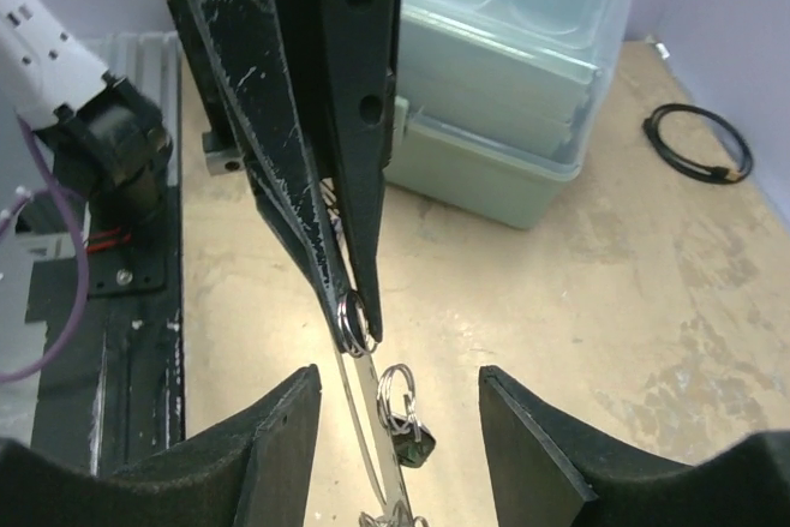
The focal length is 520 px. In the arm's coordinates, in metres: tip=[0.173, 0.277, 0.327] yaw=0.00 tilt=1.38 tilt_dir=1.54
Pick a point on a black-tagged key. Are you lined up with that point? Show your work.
Black-tagged key: at (413, 450)
Spot straight below the gripper: (350, 508)
Gap right in the picture ≈ 0.011 m
Gap up in the picture ≈ -0.015 m (measured in the arm's xy plane; from this camera angle, the point appears above the landing spot)
Picture right, in the arm's axes = (cos(yaw), sin(yaw)) = (cos(0.00), sin(0.00)) = (1.000, 0.000)
Picture up, in the arm's axes = (-sin(yaw), cos(yaw)) = (0.000, 1.000)
Move = gap right × picture right + gap up × picture up = 0.011 × (1.000, 0.000) + (-0.015) × (0.000, 1.000) = (0.011, -0.015) m
Target = tip + move = (0.173, 0.277) + (0.011, -0.015) = (0.184, 0.262) m
Distance to move = √(0.011² + (-0.015)²) = 0.019 m
Lined up (within 0.02 m)? 0.019 < 0.02, so yes
